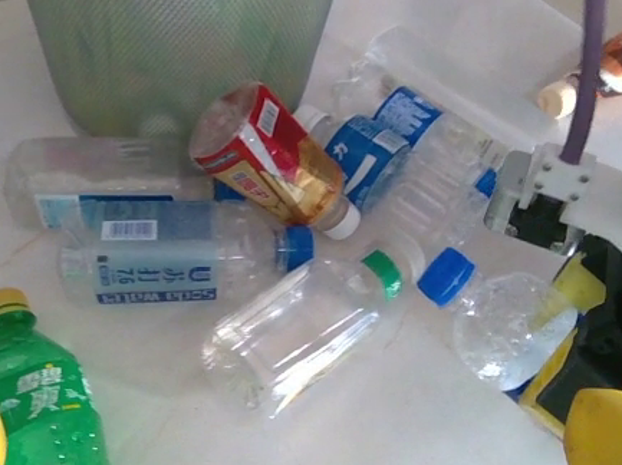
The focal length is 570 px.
Query: Is the direct distance between the red-labelled bottle @ (266, 155) and the gripper's fingertips over 400 mm?
[A] Yes
[B] No
Result: B
Query: Name the horizontal side of the bin @ (173, 12), as seen in the picture, where the gripper is.
[A] right
[B] left
Result: A
Query: Considering only up and down in the image, which one takes the gripper away from the bin @ (173, 12)?
[A] down
[B] up
Result: A
Query: Say the robot moves its gripper 600 mm forward in the direction it's pointing. Would the fingertips end up past where they'd be level with the bin @ (173, 12)?
[A] Yes
[B] No
Result: A
